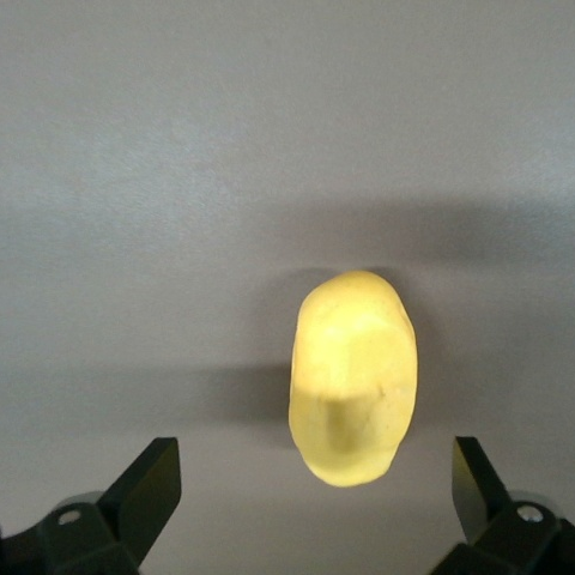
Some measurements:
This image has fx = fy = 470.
Operator: The potato at (355,353) — real length?
Robot: 8.3 centimeters end to end.
Operator: need width of the potato at (355,353)
Robot: Roughly 4.7 centimeters.
Operator: What depth would a depth sensor at the camera report for the potato at (355,353)?
Robot: 16.4 centimeters.
